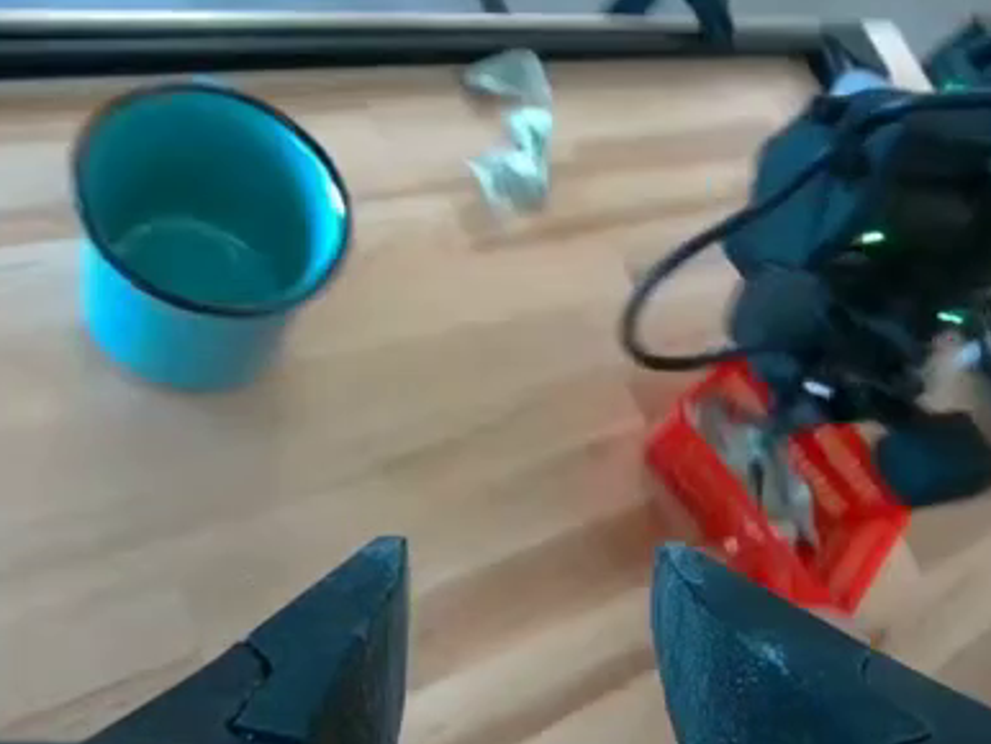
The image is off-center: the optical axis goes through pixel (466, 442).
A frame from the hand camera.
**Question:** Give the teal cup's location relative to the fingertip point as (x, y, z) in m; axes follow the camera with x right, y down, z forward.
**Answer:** (-0.134, -0.144, 0.287)

